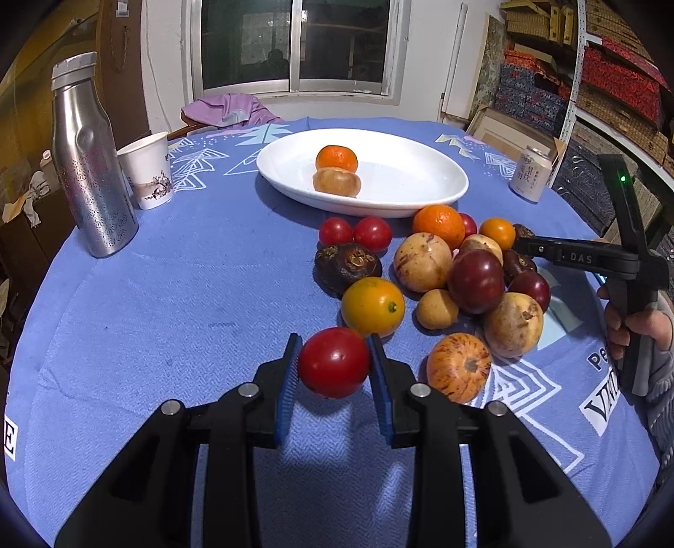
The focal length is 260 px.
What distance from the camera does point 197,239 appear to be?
21.7 cm

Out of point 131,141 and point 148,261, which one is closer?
point 148,261

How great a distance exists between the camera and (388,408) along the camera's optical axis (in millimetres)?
72

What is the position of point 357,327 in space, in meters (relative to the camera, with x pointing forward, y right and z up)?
(0.143, 0.013, -0.028)

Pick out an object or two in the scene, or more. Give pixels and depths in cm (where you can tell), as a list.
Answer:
- red tomato (333, 362): 9.9 cm
- white oval plate (417, 185): 30.5 cm
- paper cup (147, 170): 22.3 cm
- steel bottle (90, 156)
- brown fruit (337, 181): 22.1 cm
- mandarin (337, 158): 25.7 cm

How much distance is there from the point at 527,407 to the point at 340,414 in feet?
0.417

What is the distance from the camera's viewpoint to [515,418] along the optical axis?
5.4 cm

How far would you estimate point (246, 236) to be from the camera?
22.2cm

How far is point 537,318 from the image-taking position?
13.0 centimetres

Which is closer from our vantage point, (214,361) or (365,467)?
(365,467)

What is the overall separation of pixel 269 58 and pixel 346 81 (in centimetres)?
45.7

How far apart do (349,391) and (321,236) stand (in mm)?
128

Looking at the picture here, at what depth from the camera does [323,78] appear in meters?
1.136

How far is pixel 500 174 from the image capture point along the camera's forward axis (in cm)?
41.3

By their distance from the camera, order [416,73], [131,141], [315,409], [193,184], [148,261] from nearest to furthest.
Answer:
[315,409], [148,261], [193,184], [131,141], [416,73]

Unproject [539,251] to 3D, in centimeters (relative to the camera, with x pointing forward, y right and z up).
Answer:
(19.6, 20.5, 2.6)

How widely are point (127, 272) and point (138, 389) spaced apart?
0.395 feet

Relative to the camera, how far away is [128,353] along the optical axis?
131 millimetres
